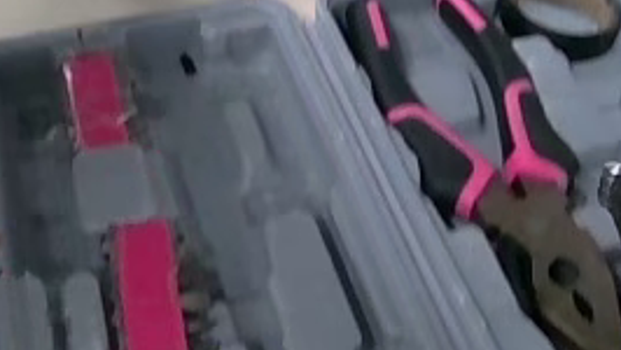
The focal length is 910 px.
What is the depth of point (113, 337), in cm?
25.4
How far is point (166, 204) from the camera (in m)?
0.28
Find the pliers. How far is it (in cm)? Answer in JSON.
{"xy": [554, 262], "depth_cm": 26.0}
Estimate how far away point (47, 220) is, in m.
0.28
